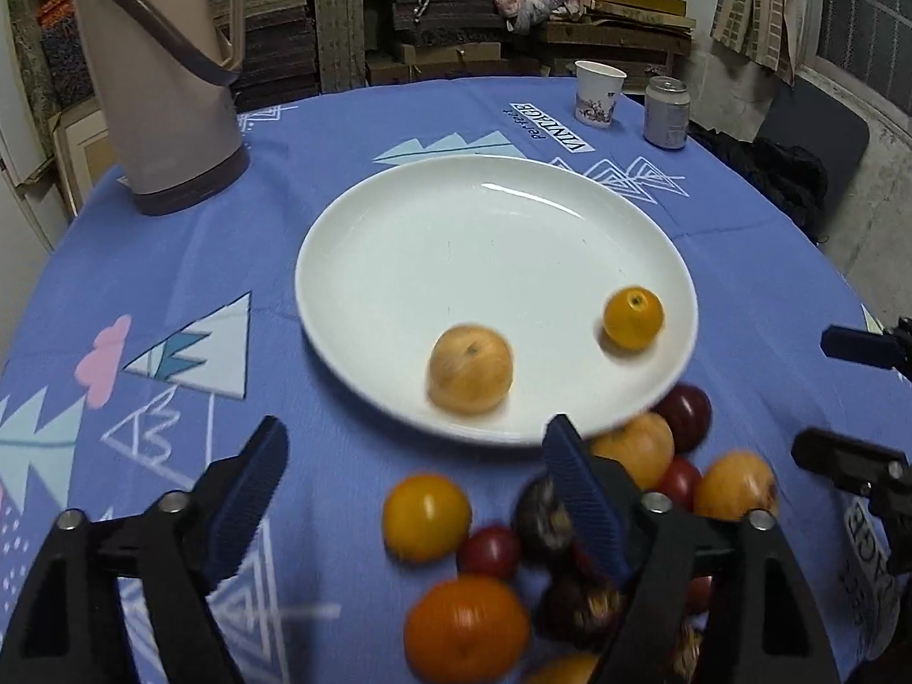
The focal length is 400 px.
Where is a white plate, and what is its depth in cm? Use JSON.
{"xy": [481, 223], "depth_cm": 30.8}
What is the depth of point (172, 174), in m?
0.355
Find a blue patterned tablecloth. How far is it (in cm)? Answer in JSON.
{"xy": [167, 276], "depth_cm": 30.1}
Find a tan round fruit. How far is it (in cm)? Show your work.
Location: (470, 370)
Edges: (428, 366), (513, 375)
Apparent span = √((513 − 428)² + (375 − 366)²) = 85 px
Real span ≈ 4.1 cm
Distance = focal length × real span / apparent span = 400 × 4.1 / 85 = 19.3 cm
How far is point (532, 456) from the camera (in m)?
0.189
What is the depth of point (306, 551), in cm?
16.0
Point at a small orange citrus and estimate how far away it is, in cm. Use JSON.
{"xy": [632, 318], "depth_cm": 19.5}
